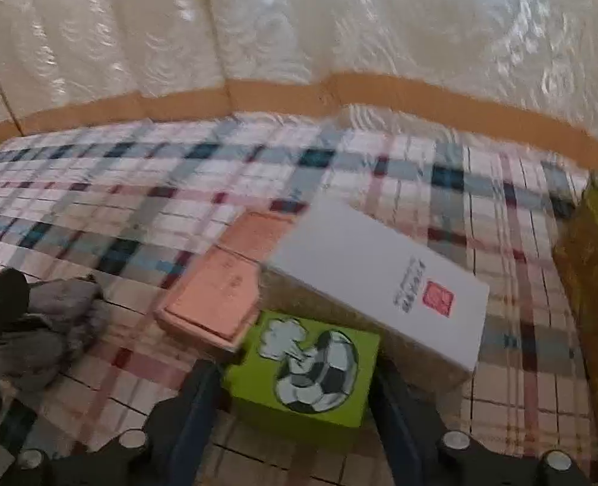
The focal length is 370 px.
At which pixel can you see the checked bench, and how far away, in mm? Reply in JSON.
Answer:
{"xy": [145, 197], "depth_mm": 218}

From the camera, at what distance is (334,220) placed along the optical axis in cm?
13.1

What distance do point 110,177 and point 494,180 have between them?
26.7 cm

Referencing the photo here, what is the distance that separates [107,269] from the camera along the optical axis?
0.18 m

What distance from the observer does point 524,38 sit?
0.18 meters

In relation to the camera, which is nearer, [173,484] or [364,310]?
[173,484]

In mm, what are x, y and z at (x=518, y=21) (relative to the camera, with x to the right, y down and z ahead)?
(140, -146, 170)

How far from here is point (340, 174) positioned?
0.717 feet

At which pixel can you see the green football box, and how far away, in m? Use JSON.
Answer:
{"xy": [304, 375], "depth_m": 0.099}

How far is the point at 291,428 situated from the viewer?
3.97 inches

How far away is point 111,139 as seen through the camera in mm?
293

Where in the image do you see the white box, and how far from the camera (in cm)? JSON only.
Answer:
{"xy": [382, 287], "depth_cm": 11.6}

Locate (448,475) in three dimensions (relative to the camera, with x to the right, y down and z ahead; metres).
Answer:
(0.033, 0.049, 0.062)

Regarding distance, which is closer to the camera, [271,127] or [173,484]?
[173,484]

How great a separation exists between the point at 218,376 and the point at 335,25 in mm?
243

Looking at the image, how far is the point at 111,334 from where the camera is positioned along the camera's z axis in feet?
0.48

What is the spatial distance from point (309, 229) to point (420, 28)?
187mm

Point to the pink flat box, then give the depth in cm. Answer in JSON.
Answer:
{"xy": [222, 287], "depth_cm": 14.2}

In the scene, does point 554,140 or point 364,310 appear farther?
point 554,140

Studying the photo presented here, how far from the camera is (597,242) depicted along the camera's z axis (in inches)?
4.88

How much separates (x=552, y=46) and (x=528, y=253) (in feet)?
0.47
